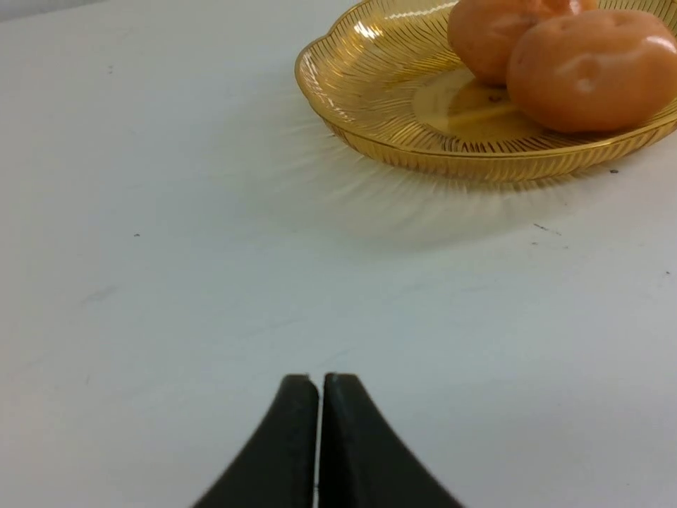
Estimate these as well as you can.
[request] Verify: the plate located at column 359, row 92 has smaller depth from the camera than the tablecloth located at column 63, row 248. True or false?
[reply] False
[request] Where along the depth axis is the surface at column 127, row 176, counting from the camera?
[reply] 41.6 cm.
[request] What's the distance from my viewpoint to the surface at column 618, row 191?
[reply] The depth is 34.8 cm.
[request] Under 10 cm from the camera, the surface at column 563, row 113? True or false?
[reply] False
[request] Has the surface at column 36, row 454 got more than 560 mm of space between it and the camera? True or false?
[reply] False
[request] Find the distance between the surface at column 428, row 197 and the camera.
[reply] Estimated at 36.1 cm.
